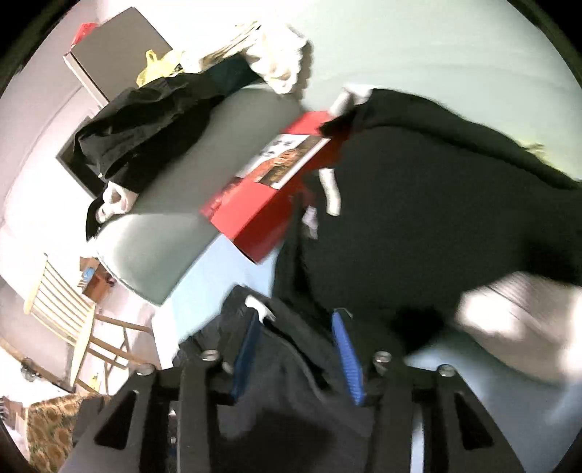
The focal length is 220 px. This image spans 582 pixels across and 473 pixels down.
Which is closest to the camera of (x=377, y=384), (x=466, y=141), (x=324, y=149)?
(x=377, y=384)

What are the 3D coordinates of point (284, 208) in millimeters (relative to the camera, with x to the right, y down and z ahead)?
(-11, -68, 366)

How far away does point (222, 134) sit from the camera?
441 millimetres

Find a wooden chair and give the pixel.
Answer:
[66, 313]

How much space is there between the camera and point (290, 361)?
23.9 centimetres

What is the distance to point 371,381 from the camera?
2.48 inches

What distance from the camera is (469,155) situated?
164mm

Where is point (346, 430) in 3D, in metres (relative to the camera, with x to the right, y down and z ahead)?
(0.054, 0.179, 0.162)

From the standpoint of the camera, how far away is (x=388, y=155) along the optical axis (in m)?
0.22

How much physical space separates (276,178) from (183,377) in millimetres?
354

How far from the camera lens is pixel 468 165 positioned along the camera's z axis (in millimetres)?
162

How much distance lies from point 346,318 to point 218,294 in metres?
0.34

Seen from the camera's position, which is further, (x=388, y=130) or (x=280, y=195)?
(x=280, y=195)

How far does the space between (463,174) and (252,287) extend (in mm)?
340

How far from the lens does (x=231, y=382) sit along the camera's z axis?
2.52 inches

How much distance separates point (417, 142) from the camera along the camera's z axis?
0.20 metres

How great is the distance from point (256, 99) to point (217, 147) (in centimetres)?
16.1

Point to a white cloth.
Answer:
(517, 320)
